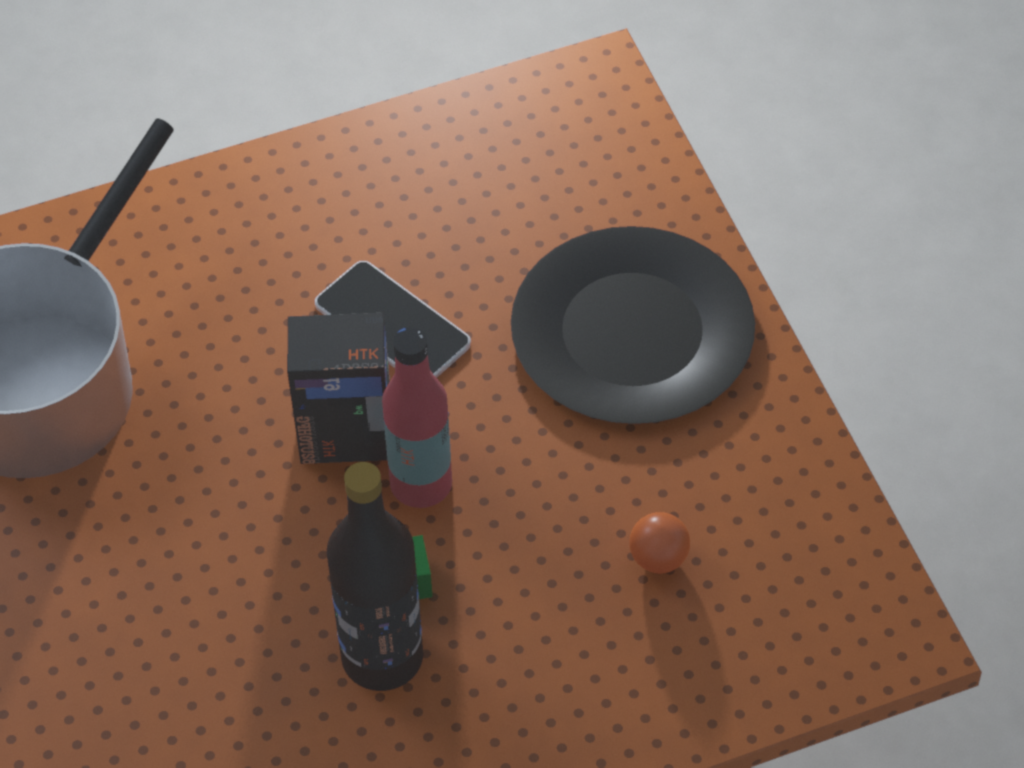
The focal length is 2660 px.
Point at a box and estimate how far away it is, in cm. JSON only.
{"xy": [338, 386], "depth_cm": 246.4}
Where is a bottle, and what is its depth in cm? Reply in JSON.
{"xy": [416, 425], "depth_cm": 242.4}
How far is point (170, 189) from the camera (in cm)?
276.6
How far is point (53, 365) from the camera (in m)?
2.635
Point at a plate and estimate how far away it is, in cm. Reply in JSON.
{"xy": [632, 324], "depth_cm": 265.4}
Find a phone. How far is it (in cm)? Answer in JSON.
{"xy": [399, 313], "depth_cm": 266.0}
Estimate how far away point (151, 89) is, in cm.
369.4
